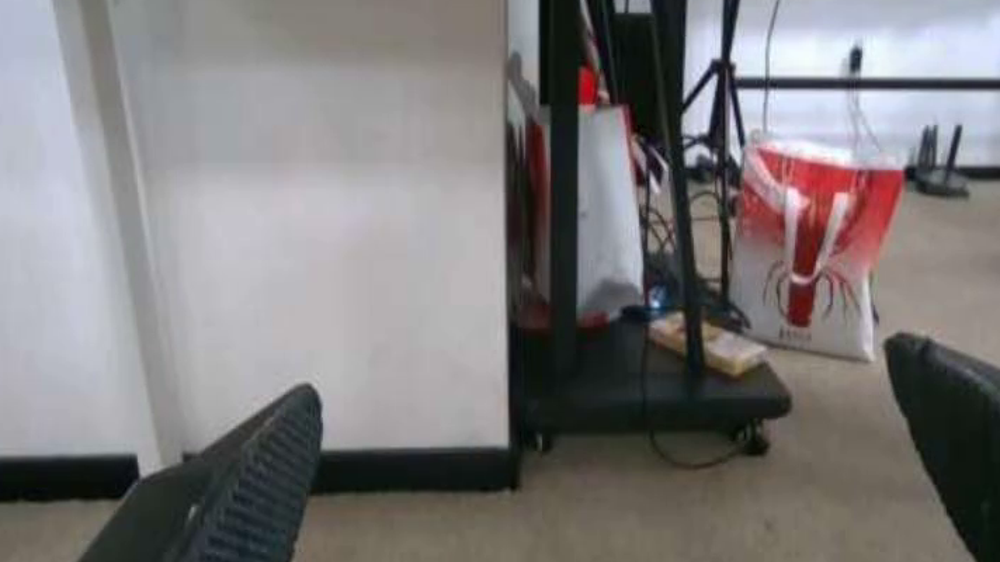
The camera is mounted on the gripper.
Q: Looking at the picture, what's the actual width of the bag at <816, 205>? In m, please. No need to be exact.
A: Approx. 0.25 m
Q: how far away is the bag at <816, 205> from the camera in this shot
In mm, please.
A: Approx. 1270 mm
